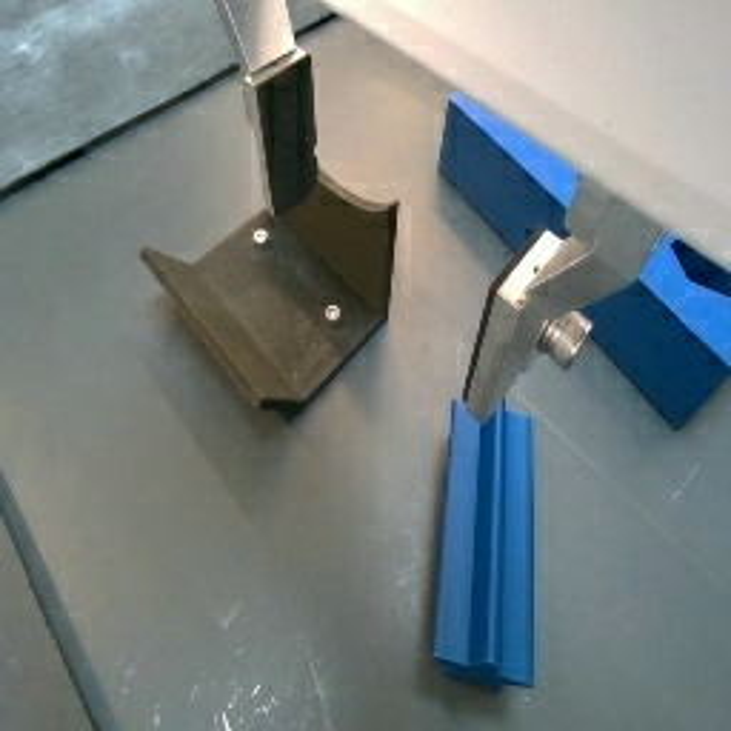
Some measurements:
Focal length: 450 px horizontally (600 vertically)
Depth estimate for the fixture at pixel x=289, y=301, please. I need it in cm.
29.9 cm
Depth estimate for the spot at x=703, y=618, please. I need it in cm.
22.2 cm
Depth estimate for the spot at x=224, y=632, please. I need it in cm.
21.5 cm
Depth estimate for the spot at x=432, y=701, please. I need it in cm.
20.4 cm
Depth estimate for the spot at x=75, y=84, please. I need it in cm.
36.7 cm
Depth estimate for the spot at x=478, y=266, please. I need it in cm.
32.8 cm
